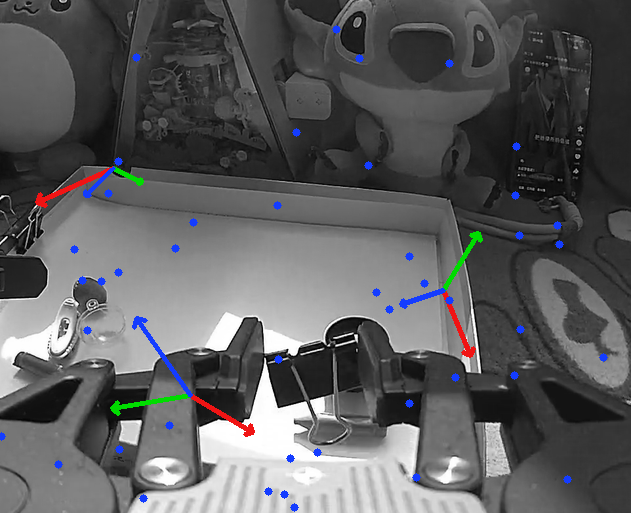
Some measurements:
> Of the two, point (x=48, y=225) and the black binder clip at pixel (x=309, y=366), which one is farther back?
point (x=48, y=225)
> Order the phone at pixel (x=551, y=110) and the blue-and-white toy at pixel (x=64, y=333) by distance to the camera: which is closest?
the blue-and-white toy
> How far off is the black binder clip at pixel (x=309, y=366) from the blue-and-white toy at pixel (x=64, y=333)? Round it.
0.18m
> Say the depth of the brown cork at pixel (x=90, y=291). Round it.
0.28m
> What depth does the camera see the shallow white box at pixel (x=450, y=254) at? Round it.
0.32m
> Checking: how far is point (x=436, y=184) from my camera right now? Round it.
0.38m
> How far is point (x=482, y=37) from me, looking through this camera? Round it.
0.33m
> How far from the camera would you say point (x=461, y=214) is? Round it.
0.38m
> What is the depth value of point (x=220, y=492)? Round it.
0.05m
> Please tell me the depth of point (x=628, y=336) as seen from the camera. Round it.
0.28m
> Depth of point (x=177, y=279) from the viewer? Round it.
0.32m
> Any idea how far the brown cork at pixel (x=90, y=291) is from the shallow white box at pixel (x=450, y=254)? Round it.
0.23m
